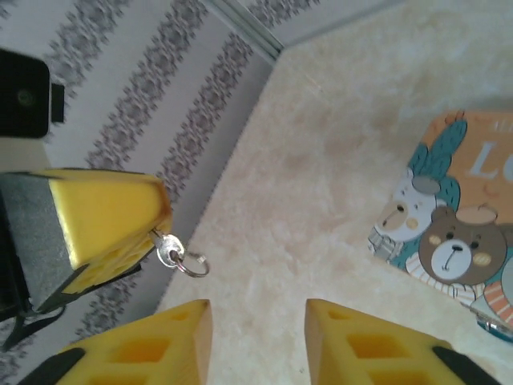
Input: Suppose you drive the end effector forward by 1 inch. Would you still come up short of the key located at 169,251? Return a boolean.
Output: True
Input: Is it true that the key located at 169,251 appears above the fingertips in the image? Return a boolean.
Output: True
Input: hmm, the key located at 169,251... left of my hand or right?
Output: left
